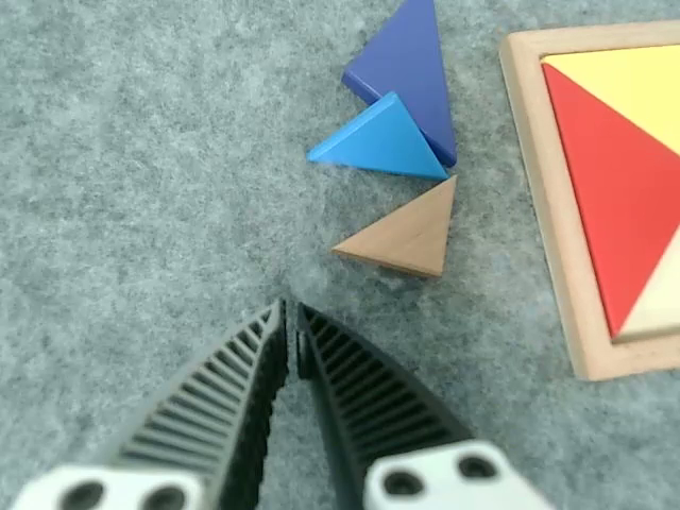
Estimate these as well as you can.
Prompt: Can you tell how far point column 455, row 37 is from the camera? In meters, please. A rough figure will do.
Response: 0.17 meters.

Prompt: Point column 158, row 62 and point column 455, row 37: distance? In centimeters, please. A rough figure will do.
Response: 10 centimeters.

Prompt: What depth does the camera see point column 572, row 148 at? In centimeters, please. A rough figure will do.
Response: 16 centimeters.

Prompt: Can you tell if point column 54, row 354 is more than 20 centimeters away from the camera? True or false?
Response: False.

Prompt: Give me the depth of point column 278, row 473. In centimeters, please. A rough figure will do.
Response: 14 centimeters.

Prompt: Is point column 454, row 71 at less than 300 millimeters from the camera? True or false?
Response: True.

